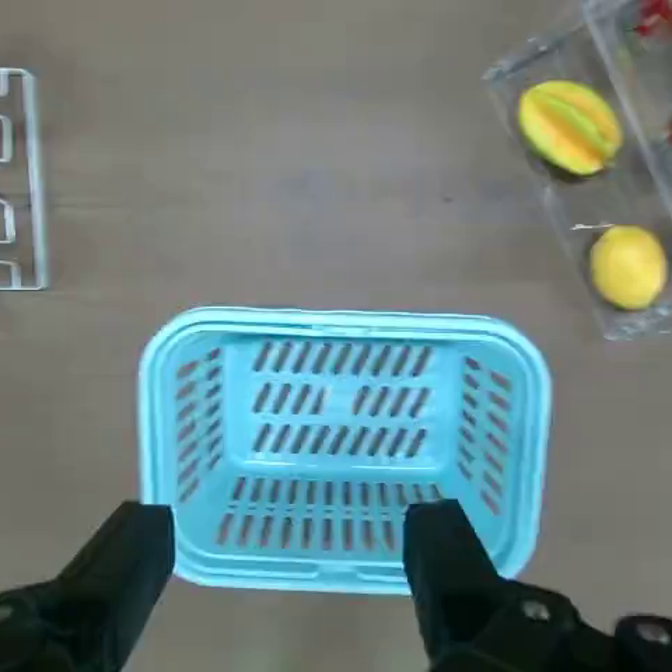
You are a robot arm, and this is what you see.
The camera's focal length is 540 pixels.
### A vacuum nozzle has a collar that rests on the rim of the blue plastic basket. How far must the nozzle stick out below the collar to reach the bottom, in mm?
179

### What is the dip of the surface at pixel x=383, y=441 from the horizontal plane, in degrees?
0

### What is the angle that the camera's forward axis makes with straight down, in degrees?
9

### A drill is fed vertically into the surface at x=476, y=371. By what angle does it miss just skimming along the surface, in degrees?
5

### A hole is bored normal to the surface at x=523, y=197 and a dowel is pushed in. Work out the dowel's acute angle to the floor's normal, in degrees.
0

